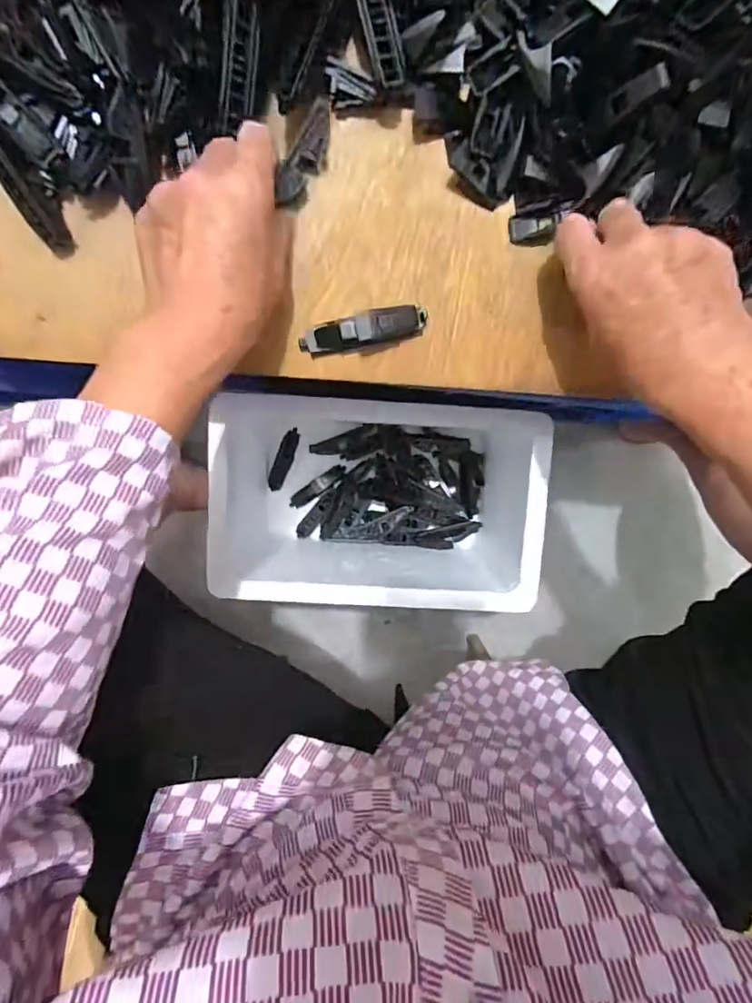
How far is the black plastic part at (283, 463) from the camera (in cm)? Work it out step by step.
Edge pixels: (296, 428), (271, 491)
Physical size: about 8.4 cm
Apparent size = sqrt((296 - 271)^2 + (491 - 428)^2) = 68 px
Focal length: about 540 px
Distance from the camera = focal length * physical size / apparent size = 540 * 8.4 / 68 = 66.7 cm
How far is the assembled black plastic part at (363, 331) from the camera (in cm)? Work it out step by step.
Edge pixels: (299, 342), (427, 319)
Physical size: about 8.4 cm
Apparent size = sqrt((427 - 299)^2 + (342 - 319)^2) = 130 px
Distance from the camera = focal length * physical size / apparent size = 540 * 8.4 / 130 = 34.9 cm
